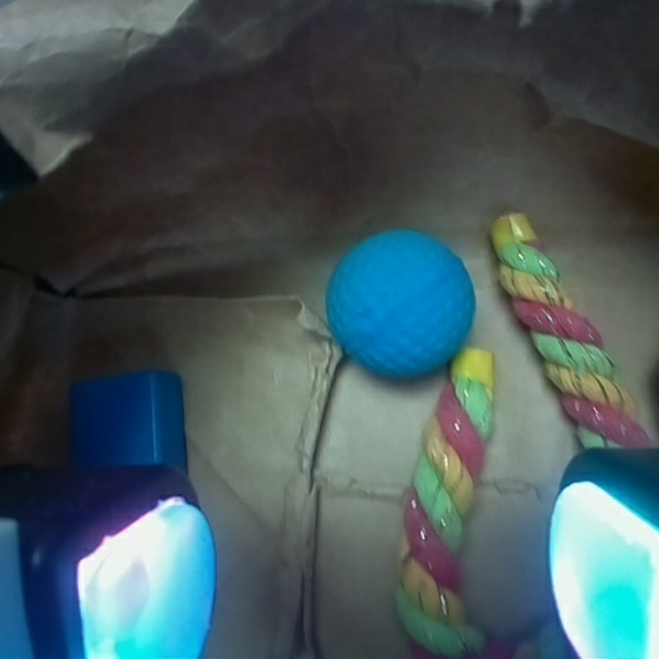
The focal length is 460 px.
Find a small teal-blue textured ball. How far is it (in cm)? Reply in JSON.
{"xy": [400, 304], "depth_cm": 11.0}
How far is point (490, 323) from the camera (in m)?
0.143
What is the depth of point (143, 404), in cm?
13.0
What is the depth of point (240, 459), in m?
0.137
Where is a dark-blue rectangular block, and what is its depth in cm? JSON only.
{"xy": [128, 419], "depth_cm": 12.9}
